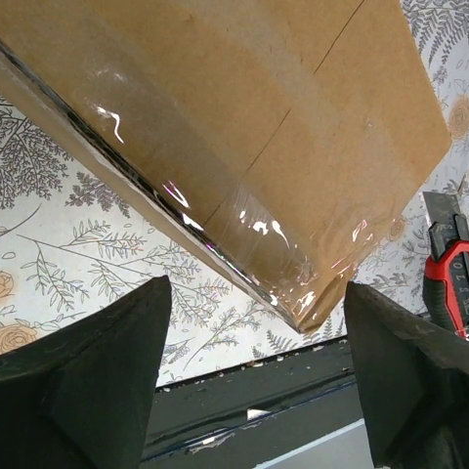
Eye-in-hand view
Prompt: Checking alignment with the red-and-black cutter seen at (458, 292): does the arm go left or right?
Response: right

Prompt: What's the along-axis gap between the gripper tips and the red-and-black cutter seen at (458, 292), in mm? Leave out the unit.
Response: 30

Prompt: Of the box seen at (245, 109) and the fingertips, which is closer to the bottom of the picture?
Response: The fingertips.

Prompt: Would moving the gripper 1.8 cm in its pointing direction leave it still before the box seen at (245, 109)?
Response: Yes.

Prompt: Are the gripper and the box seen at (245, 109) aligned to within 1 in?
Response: No.

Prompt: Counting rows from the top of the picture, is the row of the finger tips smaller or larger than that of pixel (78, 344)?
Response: Smaller.

